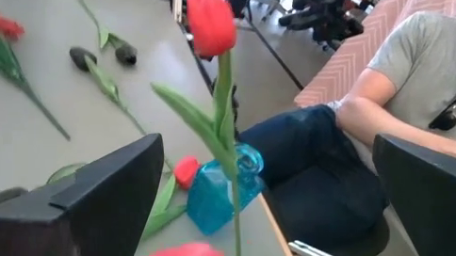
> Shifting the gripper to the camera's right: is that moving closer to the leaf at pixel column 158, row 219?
no
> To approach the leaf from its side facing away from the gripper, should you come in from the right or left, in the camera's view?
left
